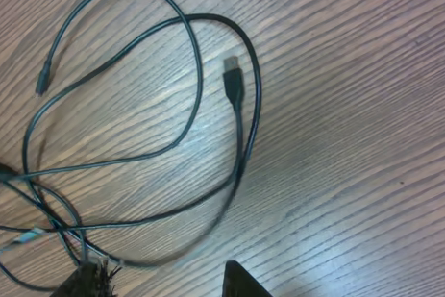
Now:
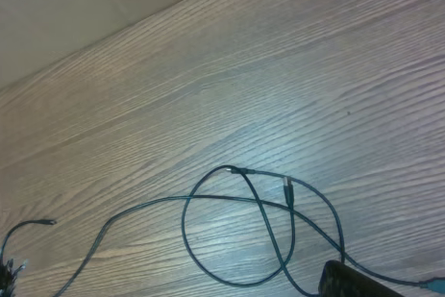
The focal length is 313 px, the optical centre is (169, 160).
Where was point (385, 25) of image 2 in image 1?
out of view
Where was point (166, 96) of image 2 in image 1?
out of view
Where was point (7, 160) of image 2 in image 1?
out of view
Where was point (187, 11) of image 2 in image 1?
out of view
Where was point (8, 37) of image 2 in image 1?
out of view
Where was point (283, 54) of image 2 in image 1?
out of view
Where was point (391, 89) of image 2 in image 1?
out of view
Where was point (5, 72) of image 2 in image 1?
out of view
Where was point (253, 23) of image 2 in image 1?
out of view
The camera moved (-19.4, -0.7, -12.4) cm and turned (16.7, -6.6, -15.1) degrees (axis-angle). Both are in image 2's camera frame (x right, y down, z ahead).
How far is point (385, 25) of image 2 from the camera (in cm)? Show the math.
Match in image 1: out of view, so can't triangulate
Estimated depth ≈ 43.9 cm
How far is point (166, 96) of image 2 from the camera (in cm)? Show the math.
Match in image 1: out of view, so can't triangulate
Estimated depth ≈ 52.9 cm
